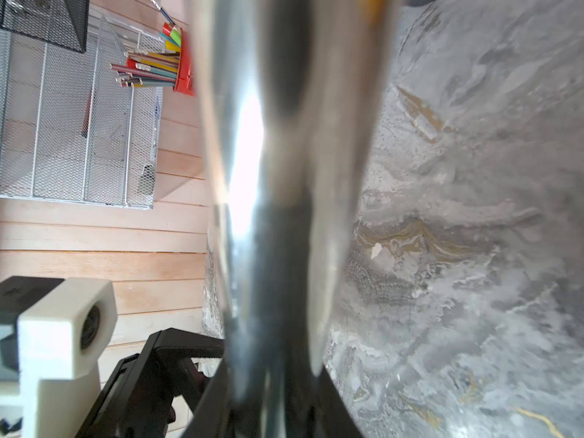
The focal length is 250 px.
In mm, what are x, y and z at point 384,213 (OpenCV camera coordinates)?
(67, -4, 187)

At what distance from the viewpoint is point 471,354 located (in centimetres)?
14.0

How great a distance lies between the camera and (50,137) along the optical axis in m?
0.448

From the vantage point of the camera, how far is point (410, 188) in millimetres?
172

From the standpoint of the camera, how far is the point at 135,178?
0.479 meters

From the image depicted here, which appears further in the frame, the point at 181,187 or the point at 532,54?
the point at 181,187

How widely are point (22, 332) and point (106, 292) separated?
33 millimetres

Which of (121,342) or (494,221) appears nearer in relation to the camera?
(494,221)

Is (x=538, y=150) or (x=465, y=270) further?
(x=465, y=270)

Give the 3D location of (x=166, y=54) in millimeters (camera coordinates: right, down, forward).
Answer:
(-213, -258, 393)

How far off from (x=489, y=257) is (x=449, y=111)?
0.081 metres

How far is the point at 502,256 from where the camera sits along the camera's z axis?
0.431 ft

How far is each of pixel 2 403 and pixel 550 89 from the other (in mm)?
261

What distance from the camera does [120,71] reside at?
33.5 centimetres

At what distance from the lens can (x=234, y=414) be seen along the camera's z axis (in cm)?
6.0

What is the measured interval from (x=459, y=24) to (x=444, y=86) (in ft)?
0.107

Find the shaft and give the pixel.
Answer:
[276, 189]

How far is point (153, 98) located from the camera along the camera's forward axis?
497 mm
